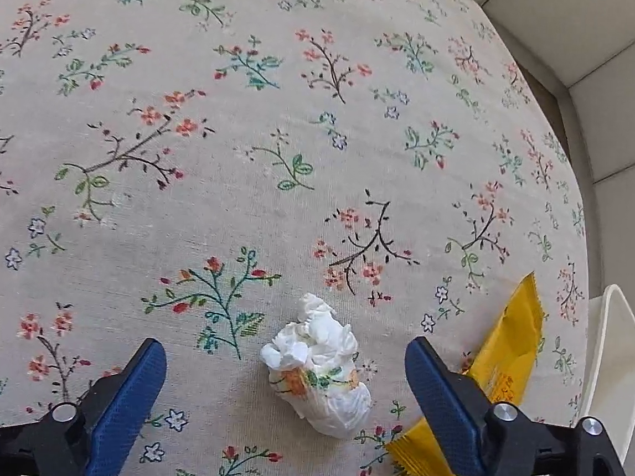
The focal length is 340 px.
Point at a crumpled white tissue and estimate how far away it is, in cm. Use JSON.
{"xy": [323, 375], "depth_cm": 11.7}
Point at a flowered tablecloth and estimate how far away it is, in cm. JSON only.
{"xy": [200, 125], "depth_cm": 15.3}
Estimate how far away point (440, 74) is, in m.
0.214
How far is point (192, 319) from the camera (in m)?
0.134
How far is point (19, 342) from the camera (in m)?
0.109
